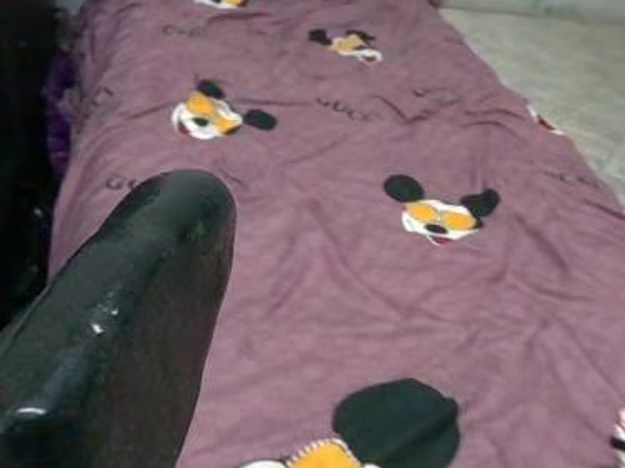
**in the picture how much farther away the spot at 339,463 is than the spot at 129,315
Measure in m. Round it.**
0.44 metres.

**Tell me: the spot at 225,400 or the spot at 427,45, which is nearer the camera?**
The spot at 225,400.

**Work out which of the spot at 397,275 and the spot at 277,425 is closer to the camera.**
The spot at 277,425.

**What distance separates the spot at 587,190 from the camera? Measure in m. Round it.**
0.86 metres.

